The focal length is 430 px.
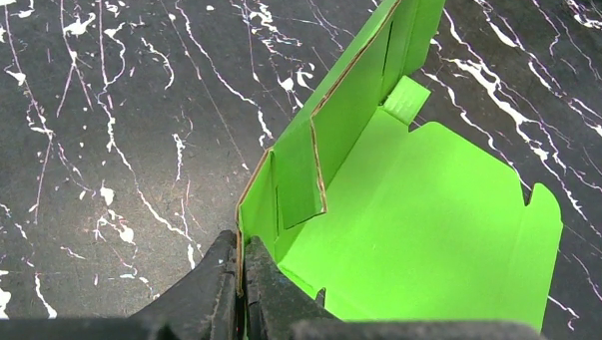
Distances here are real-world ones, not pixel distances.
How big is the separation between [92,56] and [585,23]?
0.401 m

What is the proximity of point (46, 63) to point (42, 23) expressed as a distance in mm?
30

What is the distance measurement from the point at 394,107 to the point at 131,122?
0.155 m

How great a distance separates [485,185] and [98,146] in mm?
216

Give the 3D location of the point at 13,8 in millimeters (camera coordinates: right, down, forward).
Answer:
(-161, -91, 228)

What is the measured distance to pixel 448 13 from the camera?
1.153 ft

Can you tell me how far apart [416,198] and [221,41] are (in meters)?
0.147

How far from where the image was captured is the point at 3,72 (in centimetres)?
20.6

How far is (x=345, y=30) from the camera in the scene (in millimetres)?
304

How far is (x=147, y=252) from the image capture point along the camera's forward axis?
7.18 inches

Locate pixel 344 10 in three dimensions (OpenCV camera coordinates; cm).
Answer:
(3.0, -11.2, 31.5)

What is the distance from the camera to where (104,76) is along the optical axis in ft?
0.734

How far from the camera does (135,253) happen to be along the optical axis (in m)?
0.181

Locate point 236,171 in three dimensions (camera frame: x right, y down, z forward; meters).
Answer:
(-0.033, 0.001, 0.218)

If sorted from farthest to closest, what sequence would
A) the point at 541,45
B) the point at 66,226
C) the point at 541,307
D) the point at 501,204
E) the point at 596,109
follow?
the point at 541,45
the point at 596,109
the point at 501,204
the point at 541,307
the point at 66,226

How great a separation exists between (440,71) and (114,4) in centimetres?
21.7

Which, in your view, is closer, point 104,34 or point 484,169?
point 104,34

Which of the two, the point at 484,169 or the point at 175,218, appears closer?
the point at 175,218

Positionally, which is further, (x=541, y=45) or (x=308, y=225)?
(x=541, y=45)

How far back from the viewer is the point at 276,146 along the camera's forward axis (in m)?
0.142

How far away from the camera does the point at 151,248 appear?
7.25 inches

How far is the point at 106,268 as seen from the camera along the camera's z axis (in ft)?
0.568

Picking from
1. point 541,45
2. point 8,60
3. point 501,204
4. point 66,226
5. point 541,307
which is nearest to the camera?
point 66,226
